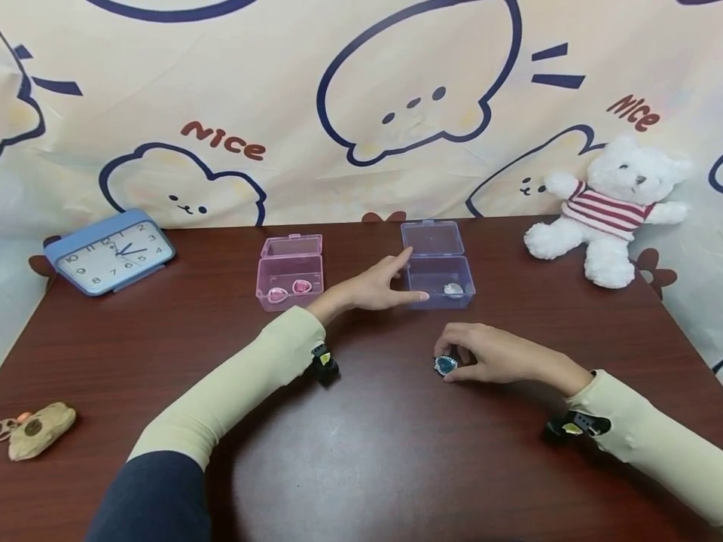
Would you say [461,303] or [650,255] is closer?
[461,303]

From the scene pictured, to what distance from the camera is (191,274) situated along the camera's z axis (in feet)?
2.01

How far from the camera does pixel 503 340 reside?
443mm

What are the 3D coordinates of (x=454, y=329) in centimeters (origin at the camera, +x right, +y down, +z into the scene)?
(12.6, 8.9, 48.5)

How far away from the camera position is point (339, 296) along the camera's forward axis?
458 millimetres

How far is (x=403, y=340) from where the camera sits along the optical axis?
20.87 inches

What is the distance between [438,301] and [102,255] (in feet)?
1.69

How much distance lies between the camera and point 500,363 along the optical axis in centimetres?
42.7

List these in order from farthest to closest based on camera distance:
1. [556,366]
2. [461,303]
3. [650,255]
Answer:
[650,255]
[461,303]
[556,366]

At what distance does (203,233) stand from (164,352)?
26.0cm

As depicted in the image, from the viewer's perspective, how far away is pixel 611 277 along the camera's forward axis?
1.852 feet

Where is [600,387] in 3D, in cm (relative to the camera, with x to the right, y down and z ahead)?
(25.8, 14.0, 38.0)

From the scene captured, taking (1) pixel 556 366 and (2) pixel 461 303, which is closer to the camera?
(1) pixel 556 366

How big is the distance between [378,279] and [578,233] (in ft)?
1.29

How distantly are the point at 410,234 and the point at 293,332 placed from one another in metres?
0.30

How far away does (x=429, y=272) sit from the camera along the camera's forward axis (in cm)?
62.2

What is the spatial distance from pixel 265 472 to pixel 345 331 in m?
0.22

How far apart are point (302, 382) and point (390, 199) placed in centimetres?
38.1

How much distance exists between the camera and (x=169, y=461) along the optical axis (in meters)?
0.32

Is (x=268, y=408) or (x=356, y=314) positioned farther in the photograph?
(x=356, y=314)

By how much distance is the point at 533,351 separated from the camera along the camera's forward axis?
427mm

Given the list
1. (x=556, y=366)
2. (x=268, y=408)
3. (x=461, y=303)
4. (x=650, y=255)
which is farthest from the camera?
(x=650, y=255)

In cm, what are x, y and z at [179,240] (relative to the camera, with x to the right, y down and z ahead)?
(-33.1, -6.2, 66.6)
